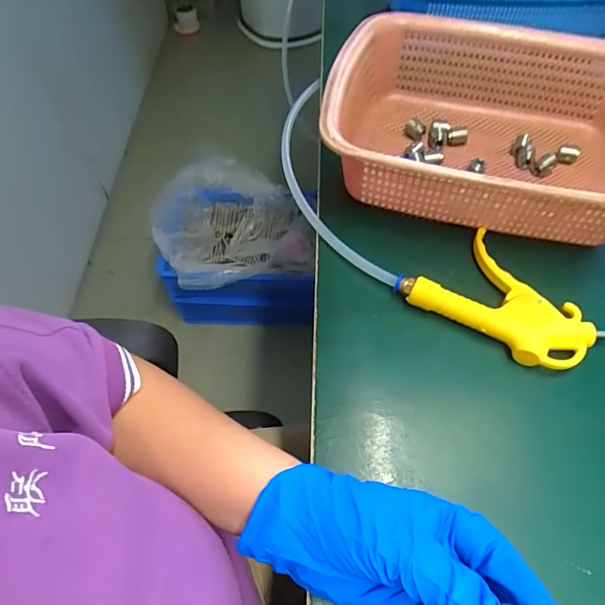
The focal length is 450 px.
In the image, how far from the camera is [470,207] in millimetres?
375

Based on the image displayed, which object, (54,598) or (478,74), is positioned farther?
(478,74)

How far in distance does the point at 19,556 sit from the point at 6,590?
1.1 centimetres

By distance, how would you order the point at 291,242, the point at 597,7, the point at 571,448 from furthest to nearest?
the point at 291,242 → the point at 597,7 → the point at 571,448

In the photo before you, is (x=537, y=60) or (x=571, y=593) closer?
(x=571, y=593)

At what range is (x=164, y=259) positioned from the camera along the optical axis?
1.14 meters

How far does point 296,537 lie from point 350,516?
1.32 inches

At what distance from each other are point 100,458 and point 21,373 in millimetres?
52

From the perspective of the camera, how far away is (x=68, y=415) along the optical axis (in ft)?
0.74

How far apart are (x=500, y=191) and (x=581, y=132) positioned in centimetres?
18.5

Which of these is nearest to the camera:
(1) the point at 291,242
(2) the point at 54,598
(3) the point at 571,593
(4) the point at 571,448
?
(2) the point at 54,598

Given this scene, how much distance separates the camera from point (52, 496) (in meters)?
0.18

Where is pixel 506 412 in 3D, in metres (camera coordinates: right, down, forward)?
(0.148, 0.081, 0.311)

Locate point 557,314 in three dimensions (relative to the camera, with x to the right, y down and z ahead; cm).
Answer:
(19.3, 1.1, 33.6)

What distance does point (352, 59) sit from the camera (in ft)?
1.42

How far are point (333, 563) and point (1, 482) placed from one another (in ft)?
0.50

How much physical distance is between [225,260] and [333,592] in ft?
3.35

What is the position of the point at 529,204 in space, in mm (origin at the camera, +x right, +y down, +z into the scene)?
(175, -73, 354)

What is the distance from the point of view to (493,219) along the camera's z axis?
38.1 centimetres

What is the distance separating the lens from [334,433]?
0.30 metres

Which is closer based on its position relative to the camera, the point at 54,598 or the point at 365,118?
the point at 54,598

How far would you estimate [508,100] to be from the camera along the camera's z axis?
1.571 ft

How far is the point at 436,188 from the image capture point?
36.8 centimetres
